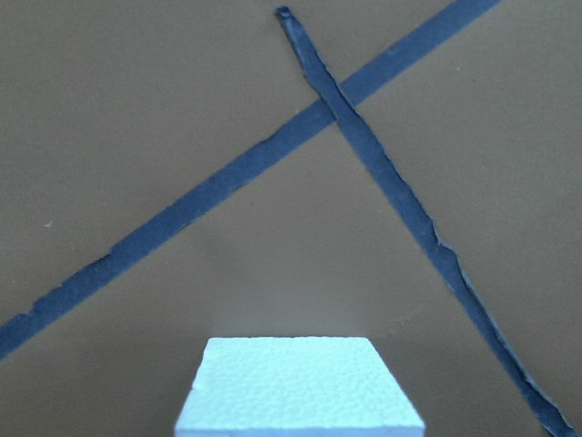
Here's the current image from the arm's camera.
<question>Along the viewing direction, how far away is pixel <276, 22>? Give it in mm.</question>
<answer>About 150 millimeters</answer>
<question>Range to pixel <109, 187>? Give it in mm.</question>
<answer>About 150 millimeters</answer>
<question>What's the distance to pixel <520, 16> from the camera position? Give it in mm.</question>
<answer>About 156 millimeters</answer>
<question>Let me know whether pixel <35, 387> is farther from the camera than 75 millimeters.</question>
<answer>Yes</answer>
